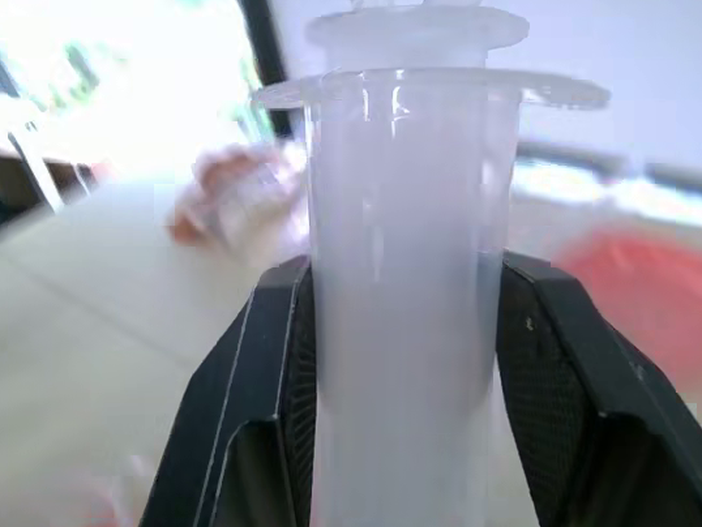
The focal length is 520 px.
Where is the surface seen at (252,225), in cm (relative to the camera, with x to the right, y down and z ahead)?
(-10.1, -4.0, 52.6)

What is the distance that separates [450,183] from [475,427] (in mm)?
45

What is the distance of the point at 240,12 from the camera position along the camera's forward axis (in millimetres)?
770

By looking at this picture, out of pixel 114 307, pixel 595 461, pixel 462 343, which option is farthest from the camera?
pixel 114 307

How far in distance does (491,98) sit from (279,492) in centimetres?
6.4

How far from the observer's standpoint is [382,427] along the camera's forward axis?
0.301 ft

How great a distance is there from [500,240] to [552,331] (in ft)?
0.073

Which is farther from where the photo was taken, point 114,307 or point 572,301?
point 114,307

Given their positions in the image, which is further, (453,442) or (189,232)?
(189,232)

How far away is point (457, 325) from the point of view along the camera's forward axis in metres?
0.086

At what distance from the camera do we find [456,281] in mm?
84

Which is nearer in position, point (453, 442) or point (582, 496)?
point (582, 496)

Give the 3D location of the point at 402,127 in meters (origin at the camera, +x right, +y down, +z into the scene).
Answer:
(0.008, -0.021, 0.078)

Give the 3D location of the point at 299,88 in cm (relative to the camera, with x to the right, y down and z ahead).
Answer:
(-0.9, -2.9, 8.5)

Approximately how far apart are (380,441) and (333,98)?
0.196 feet

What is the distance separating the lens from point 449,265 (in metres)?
0.083

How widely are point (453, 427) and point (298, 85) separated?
6.5 cm

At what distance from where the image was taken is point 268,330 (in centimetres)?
7.3

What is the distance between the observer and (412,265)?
8.3 cm

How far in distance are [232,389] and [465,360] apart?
0.042 m

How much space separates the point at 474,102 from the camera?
0.078 m

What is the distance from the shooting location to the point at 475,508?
102 mm

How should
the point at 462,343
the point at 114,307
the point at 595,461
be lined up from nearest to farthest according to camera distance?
the point at 595,461, the point at 462,343, the point at 114,307
